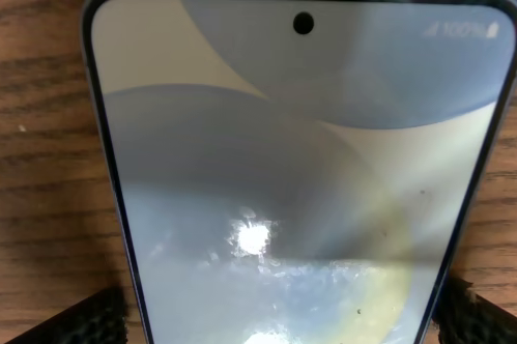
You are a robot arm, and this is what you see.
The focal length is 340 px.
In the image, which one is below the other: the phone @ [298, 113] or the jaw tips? The jaw tips.
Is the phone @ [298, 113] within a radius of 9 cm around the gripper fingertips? Yes.
